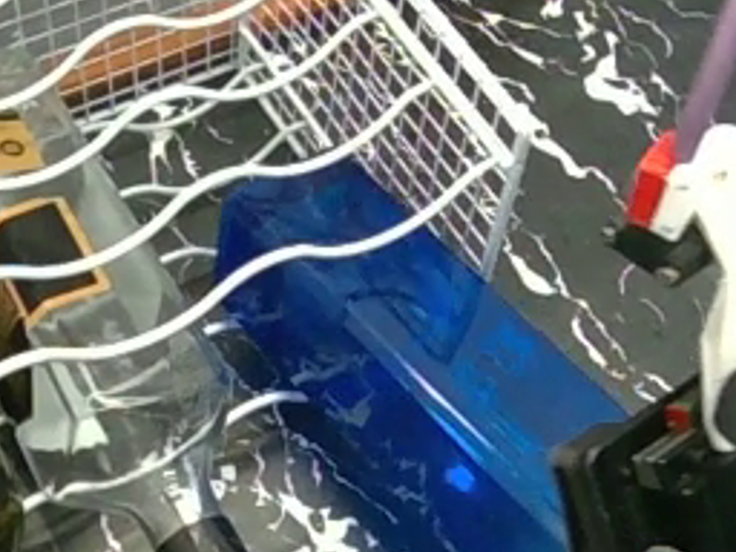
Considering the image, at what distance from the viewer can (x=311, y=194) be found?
46.9cm

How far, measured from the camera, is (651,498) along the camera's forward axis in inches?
12.91

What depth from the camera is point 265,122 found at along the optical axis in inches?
23.98

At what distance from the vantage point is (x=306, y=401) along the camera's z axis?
49.0 centimetres

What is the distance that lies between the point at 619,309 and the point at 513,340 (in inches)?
5.69

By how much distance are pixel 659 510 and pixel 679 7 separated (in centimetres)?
42.6

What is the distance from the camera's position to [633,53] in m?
0.67

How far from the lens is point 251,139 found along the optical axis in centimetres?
60.2

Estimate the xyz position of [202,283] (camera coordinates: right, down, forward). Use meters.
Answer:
(-0.074, 0.004, 0.548)

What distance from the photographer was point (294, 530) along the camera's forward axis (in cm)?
48.5

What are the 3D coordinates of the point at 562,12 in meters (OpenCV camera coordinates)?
(0.100, -0.136, 0.680)

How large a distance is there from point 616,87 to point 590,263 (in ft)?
0.37

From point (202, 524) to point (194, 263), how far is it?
16.9cm

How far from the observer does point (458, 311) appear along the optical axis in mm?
443
